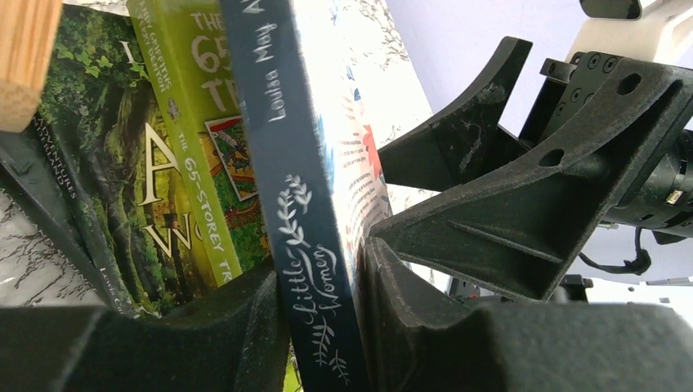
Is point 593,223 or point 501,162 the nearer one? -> Point 593,223.
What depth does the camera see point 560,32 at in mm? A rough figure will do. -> 510 mm.
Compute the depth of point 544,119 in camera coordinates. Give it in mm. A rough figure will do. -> 199 mm.
